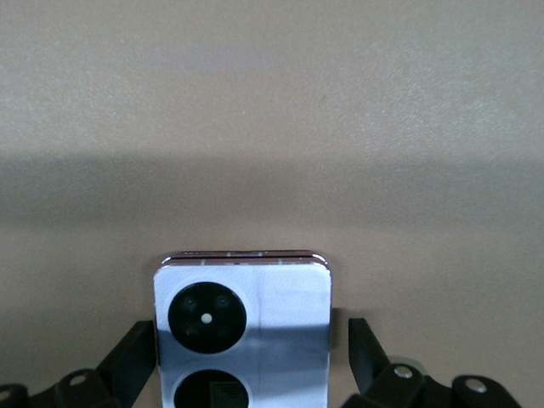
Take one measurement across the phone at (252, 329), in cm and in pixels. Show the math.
True span ≈ 6.9 cm
Edge pixels: (156, 329), (329, 329)
Apparent span = 329 - 156 = 173 px
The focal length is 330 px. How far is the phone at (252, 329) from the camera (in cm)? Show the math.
Distance = focal length · true span / apparent span = 330 · 6.9 / 173 = 13.2 cm
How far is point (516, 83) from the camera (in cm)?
13.9
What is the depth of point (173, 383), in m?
0.134
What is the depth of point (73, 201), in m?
0.140
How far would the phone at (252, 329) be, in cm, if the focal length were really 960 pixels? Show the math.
Distance = focal length · true span / apparent span = 960 · 6.9 / 173 = 38.3 cm
